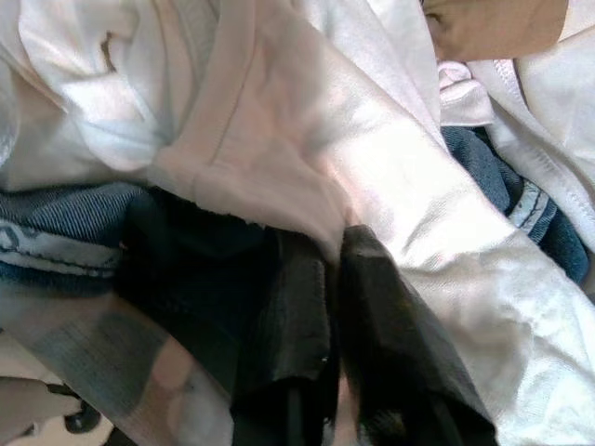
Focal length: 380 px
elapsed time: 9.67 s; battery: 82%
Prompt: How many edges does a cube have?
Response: A cube has 12 edges.

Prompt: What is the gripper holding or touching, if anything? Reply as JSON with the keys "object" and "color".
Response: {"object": "cloth", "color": "white"}

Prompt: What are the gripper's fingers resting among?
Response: They are in a loose pile of rumpled clothes or cloth.

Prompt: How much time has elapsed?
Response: The elapsed time is 9.67 s.

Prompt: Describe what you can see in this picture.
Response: A close-up view shows a jumble of fabric, mostly white or pale, with some dark blue denim-like cloth among it. Two black gripper fingers reach in from the bottom and meet the pale cloth near the middle. There is a brown patch at the top right and part of a pale object with a black piece at the bottom left.

Prompt: point (x=571, y=242) or point (x=21, y=55) nearer to camera
Response: Point (x=21, y=55) is closer.

Prompt: How long would a straight line from point (x=405, y=98) to the white garment seen at (x=279, y=158) be?
Response: Around 5.3 centimetres, point to point.

